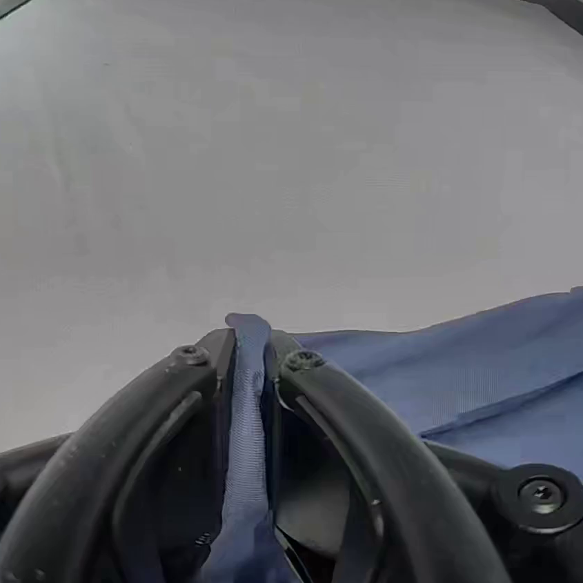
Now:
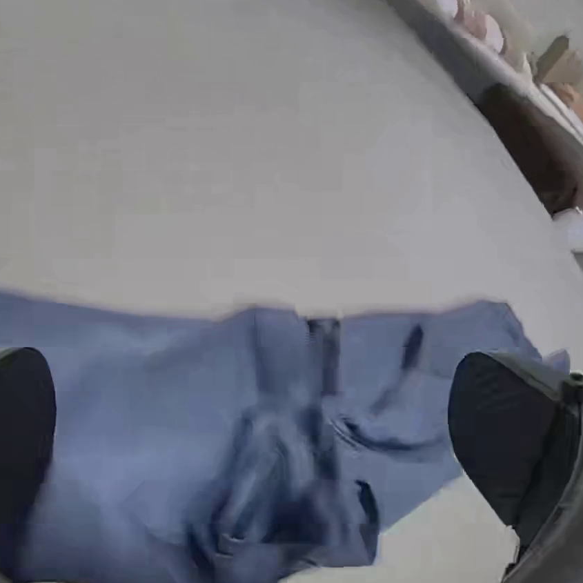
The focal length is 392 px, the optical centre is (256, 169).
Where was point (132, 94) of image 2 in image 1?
[482, 299]
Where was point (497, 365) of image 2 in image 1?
on the gripper
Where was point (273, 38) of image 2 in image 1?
[531, 131]
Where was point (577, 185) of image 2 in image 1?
out of view
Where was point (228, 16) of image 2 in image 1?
[481, 118]
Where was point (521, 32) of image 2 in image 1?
out of view
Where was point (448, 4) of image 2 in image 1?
out of view
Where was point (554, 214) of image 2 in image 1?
out of view
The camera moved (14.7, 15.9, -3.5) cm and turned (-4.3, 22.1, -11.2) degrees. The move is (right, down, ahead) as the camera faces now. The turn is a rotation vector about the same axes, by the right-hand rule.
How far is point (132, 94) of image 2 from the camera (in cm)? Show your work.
Same point in image 1: (482, 299)
Lens distortion: too large to triangulate
Depth: about 32.4 cm
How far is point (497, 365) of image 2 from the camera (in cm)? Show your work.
Same point in image 1: it moves with the camera, so can't triangulate
Depth: about 7.5 cm
